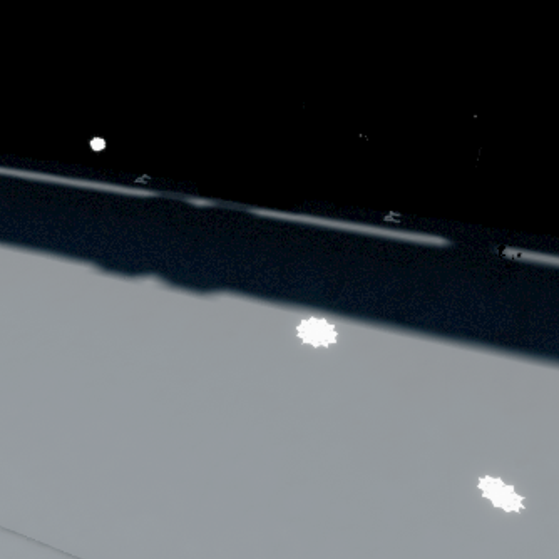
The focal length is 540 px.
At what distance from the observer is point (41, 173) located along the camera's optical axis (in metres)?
5.53

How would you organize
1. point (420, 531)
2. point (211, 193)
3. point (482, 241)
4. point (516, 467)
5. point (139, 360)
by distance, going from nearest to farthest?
point (420, 531) < point (516, 467) < point (139, 360) < point (482, 241) < point (211, 193)

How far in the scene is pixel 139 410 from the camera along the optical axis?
11.3 ft

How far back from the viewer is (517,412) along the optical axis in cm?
369

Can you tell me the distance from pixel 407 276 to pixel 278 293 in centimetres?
106

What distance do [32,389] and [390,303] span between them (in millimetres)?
2654

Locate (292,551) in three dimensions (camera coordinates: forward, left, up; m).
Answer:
(2.93, -0.03, -1.32)

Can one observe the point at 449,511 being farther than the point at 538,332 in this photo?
No

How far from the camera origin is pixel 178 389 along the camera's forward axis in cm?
357

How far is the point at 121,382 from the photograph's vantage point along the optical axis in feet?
11.7

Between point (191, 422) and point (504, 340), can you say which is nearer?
point (191, 422)

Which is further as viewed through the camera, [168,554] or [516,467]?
[516,467]

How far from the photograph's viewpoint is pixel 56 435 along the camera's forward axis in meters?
3.26

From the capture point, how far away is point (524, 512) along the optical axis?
3.23m

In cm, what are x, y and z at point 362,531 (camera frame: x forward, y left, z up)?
(305, -38, -125)

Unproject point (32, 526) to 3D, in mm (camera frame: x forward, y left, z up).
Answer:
(2869, 1320, -1289)

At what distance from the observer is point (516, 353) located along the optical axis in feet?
13.3

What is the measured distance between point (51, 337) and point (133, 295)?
70 cm

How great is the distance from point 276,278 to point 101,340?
1482 mm

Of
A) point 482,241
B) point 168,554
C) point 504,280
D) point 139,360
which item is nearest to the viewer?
point 168,554

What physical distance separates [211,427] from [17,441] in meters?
1.17

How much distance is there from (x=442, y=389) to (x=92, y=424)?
2217 mm

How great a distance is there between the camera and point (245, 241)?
4.79m
